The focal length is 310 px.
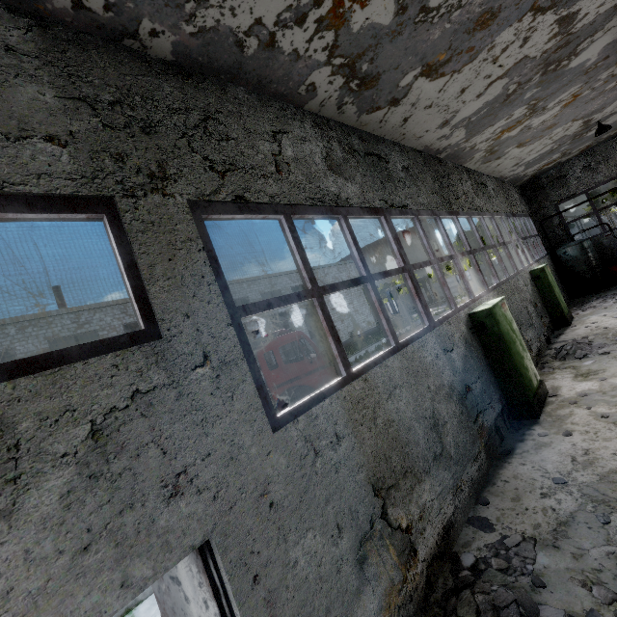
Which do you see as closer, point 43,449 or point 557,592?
point 43,449

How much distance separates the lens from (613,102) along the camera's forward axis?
10.5 meters

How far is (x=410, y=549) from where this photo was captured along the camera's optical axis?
3.62 metres

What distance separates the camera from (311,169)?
4.78m

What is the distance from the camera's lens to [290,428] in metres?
3.10

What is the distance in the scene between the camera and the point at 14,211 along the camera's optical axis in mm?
2238

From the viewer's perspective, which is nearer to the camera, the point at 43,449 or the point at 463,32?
the point at 43,449

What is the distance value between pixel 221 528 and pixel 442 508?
3.26 m

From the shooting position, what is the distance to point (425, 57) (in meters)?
5.10

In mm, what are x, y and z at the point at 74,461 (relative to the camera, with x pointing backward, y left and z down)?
(-1995, 1512, 988)

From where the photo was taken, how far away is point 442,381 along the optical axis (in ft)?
17.5

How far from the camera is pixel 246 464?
8.86 ft

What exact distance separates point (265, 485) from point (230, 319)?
156 centimetres

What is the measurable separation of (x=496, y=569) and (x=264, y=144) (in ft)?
19.8

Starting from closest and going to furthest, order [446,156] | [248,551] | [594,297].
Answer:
[248,551], [446,156], [594,297]

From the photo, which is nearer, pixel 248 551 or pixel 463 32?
pixel 248 551

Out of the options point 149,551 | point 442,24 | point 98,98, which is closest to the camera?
point 149,551

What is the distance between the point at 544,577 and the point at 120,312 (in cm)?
2691

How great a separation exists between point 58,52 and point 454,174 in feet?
33.2

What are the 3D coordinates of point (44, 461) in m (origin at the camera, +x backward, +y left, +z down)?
(-1.91, 1.63, 0.95)

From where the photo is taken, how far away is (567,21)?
18.3 ft

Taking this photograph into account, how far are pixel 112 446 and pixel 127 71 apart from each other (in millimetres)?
3590

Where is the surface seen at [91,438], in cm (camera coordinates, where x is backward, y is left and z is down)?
(-208, 147, 88)
